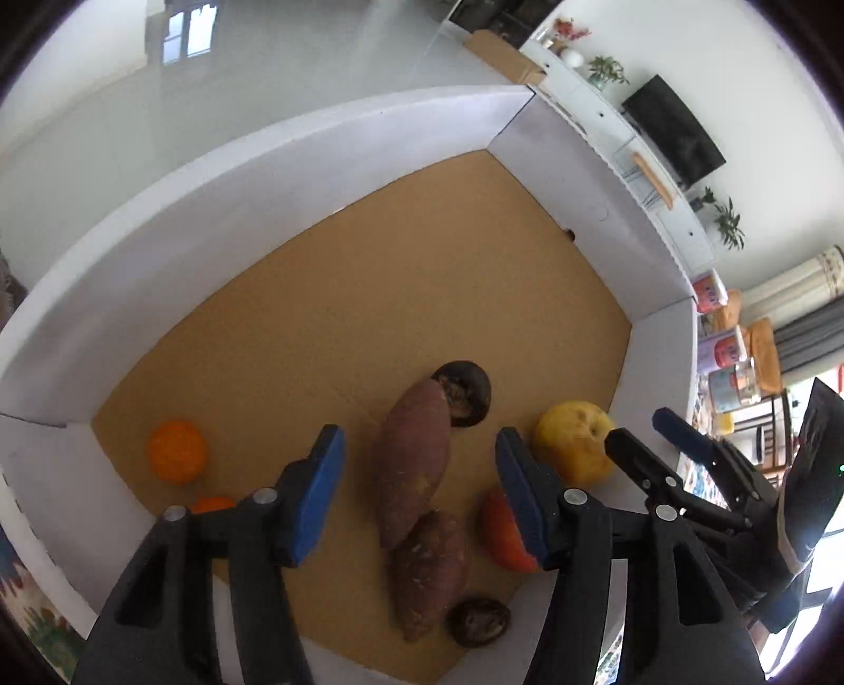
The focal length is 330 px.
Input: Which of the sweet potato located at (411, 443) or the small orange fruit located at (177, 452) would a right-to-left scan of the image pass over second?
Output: the small orange fruit
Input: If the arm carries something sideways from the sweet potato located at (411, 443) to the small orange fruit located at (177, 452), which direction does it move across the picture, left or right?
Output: left
